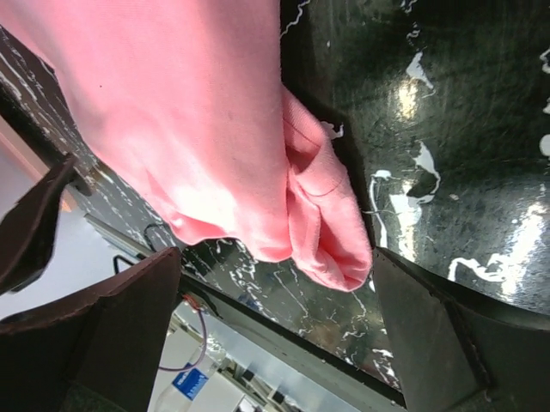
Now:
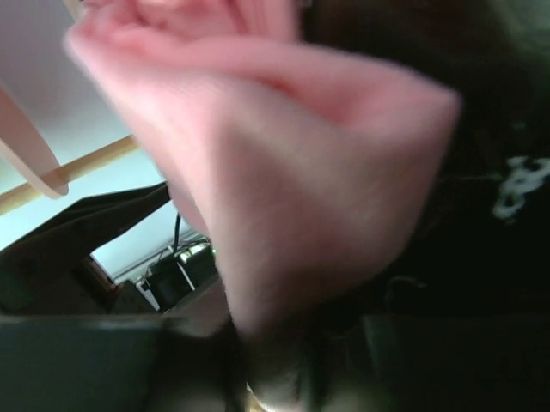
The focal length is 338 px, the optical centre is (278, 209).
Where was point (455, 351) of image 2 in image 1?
on the gripper
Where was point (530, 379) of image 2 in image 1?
on the gripper
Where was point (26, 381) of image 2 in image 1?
on the gripper
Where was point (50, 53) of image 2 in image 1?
out of view
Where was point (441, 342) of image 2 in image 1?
on the gripper
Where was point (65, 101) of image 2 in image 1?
out of view
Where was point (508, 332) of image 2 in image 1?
on the gripper
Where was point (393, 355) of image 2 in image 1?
on the gripper
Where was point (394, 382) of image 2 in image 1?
on the gripper
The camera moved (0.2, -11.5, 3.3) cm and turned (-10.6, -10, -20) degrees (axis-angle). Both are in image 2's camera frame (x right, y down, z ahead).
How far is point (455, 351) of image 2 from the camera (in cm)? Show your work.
Match in image 1: it moves with the camera, so can't triangulate
Depth by eye ≈ 3.1 cm
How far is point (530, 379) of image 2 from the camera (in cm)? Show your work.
Match in image 1: it moves with the camera, so can't triangulate
Depth by eye ≈ 3.0 cm
